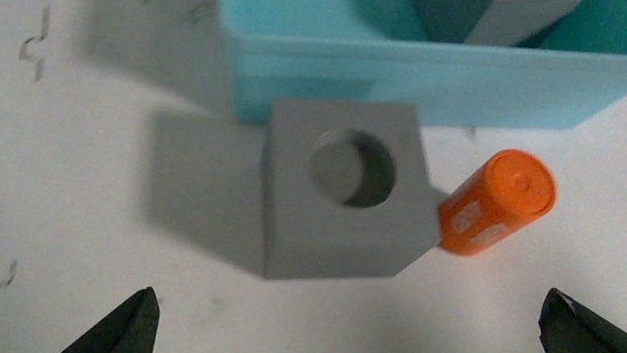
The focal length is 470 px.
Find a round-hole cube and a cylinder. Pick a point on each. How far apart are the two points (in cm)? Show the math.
Round-hole cube: at (343, 189), depth ~ 27.0 cm
Cylinder: at (495, 201), depth ~ 27.3 cm
Difference in the image plane ~ 8.9 cm
Depth difference = 27.3 - 27.0 = 0.3 cm
Distance = sqrt(difference in the image plane**2 + depth difference**2) = sqrt(8.9**2 + 0.3**2) = 8.9 cm
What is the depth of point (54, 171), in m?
0.32
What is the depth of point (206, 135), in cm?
35.1
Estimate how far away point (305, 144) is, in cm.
26.4
